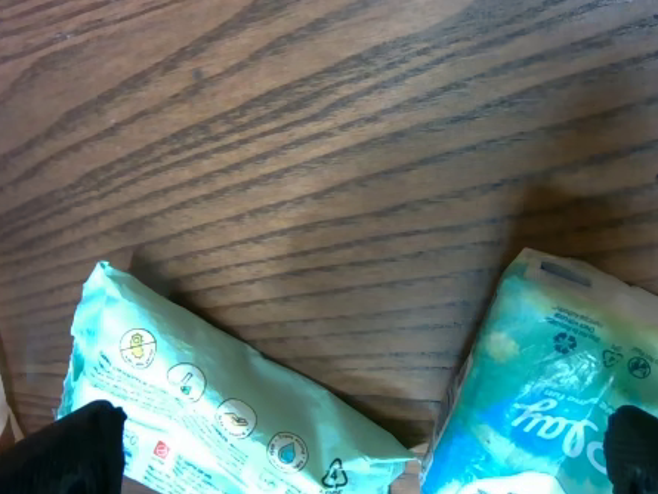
Considering only down and up in the image, which one brings the gripper closer to the green packet at (x=249, y=444)?
1: down
2: up
1: down
Someone wants to drag the Kleenex pack at (x=590, y=348) to the green packet at (x=249, y=444). Do they drag it right or left in the picture?
1: right
2: left
2: left
Is the gripper's fingertip position short of the green packet at (x=249, y=444) after moving 1.5 cm forward?
1: No
2: Yes
2: Yes
Say whether the Kleenex pack at (x=590, y=348) appears up or down from the green packet at (x=249, y=444) in the image.
1: up
2: down
1: up
